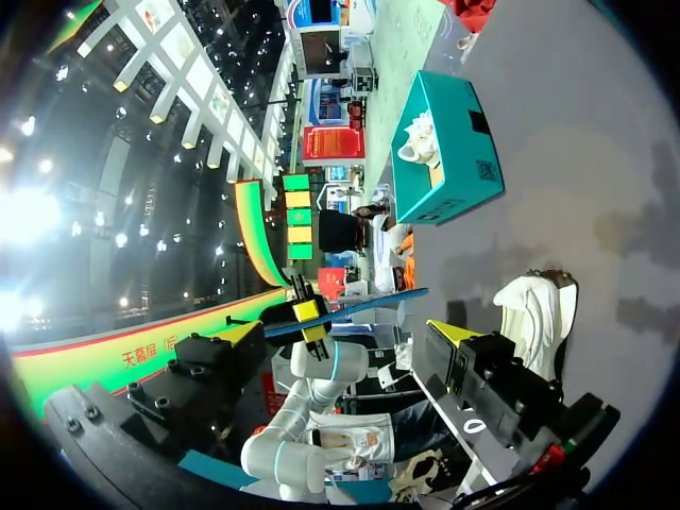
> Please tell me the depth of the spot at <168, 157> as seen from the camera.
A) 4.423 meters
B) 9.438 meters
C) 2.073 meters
A
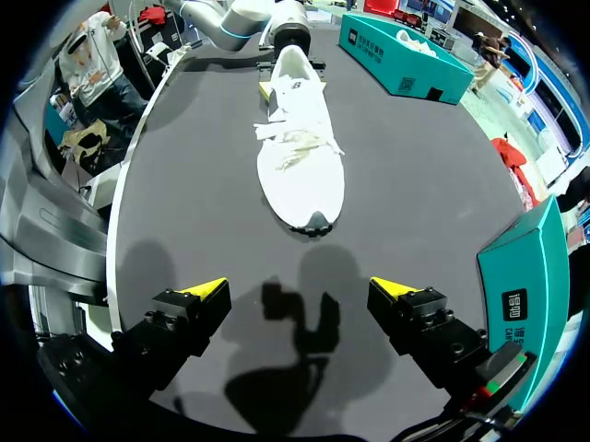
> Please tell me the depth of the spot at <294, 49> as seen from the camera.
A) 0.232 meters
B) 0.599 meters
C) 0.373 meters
A
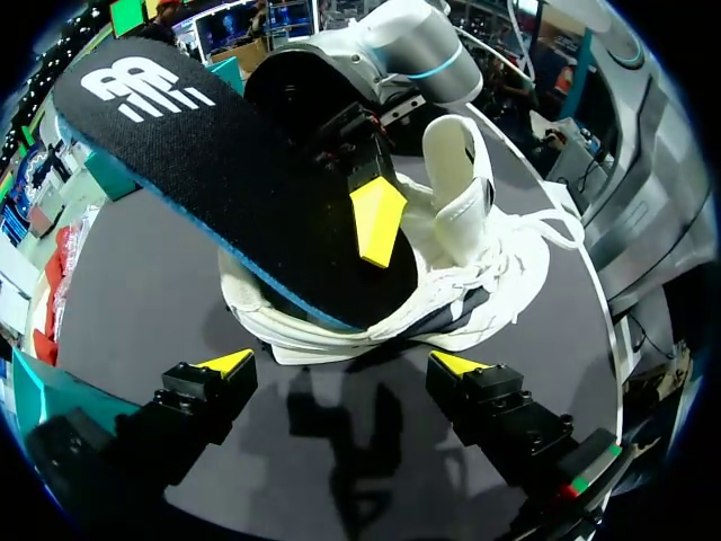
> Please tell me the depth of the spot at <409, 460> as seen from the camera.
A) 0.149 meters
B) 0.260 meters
A
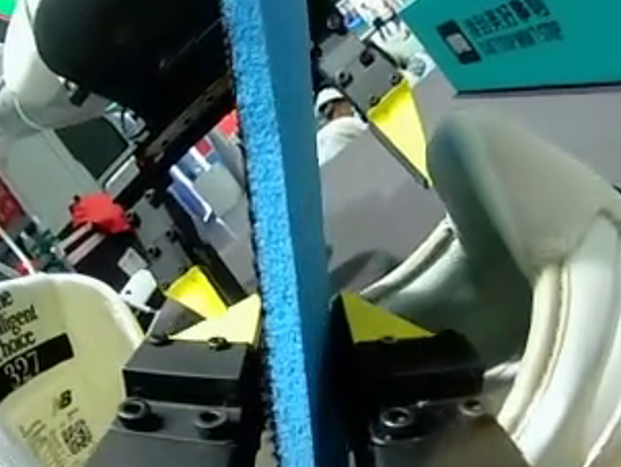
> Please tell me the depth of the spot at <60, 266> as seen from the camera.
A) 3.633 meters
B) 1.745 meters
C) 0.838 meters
B
